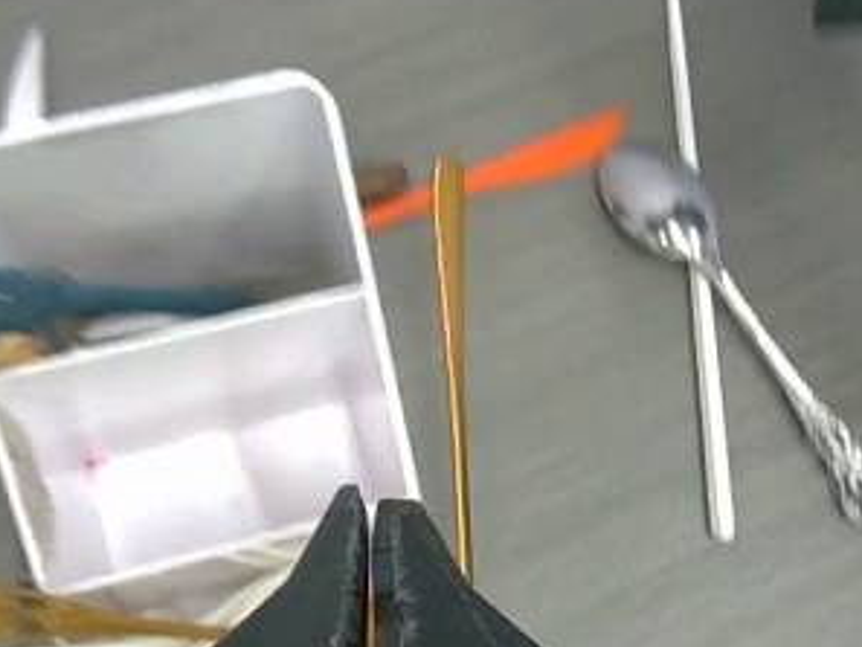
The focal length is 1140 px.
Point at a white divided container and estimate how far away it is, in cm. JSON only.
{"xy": [175, 456], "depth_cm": 37.3}
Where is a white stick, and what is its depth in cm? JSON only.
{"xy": [715, 451], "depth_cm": 38.5}
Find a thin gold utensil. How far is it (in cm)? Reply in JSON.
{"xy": [451, 181], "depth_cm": 40.5}
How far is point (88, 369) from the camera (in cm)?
27.6
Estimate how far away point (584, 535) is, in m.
0.378
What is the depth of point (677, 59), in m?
0.424
